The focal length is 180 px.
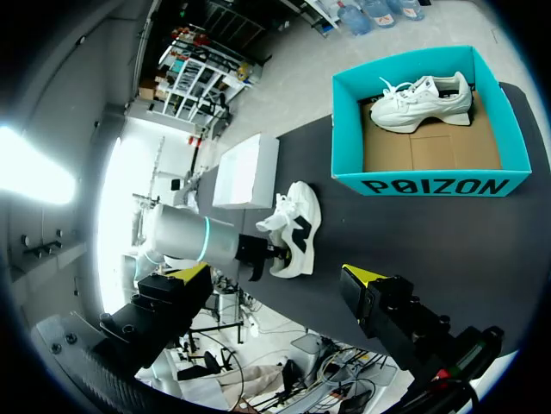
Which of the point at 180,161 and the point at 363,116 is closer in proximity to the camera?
the point at 363,116

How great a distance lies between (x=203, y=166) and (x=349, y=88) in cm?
432.8

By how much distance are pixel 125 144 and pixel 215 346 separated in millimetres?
5112

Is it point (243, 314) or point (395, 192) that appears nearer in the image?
point (395, 192)

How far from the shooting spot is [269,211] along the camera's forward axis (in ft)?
2.36

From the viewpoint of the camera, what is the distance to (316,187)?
55.9 cm

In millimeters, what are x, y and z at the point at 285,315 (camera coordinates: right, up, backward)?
(29, -393, -556)

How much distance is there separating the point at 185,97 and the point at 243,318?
432.5cm

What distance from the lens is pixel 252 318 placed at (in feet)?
6.01

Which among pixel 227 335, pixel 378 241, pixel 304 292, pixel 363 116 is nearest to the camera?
pixel 378 241

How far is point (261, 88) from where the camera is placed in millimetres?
2695

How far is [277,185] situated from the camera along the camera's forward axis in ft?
2.31

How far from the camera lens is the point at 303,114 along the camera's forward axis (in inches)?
71.27

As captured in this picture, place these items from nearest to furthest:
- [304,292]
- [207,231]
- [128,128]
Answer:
[207,231], [304,292], [128,128]

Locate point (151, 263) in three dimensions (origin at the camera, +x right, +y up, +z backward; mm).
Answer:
(-433, -207, -498)

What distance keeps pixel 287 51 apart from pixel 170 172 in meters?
4.01

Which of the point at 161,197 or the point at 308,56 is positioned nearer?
the point at 308,56

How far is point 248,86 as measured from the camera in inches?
122.34

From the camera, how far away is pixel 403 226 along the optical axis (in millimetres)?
343

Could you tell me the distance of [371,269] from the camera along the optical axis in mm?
383

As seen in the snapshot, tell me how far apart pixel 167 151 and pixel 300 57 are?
4.02m

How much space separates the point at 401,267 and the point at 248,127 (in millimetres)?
2877

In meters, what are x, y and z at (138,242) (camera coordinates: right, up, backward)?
(-1.253, -0.354, -1.268)
